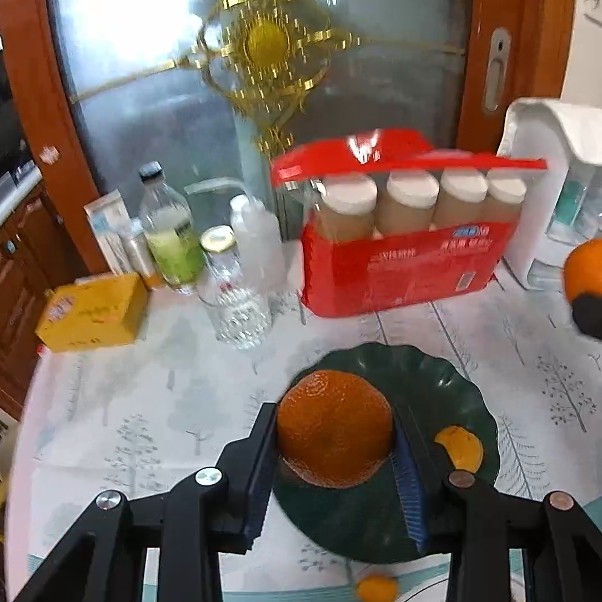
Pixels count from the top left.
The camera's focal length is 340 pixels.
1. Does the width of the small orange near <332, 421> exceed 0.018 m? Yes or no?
Yes
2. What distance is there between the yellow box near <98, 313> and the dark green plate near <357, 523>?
0.431 m
